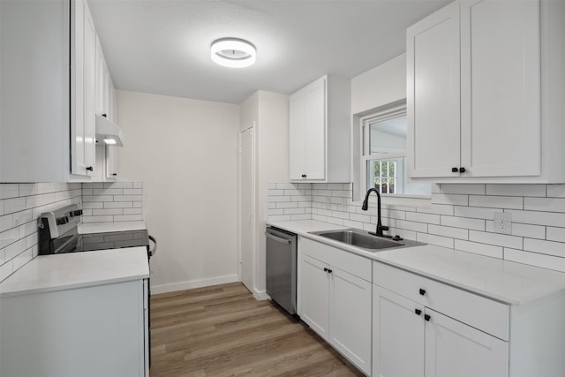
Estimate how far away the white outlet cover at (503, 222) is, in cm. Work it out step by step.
Edge pixels: (502, 212), (502, 233)
Real size ≈ 12.6 cm
Size in pixels = 233 - 212 = 21 px
Focal length ≈ 300 px
Distance = focal length × real size / size in pixels = 300 × 12.6 / 21 = 180.0 cm
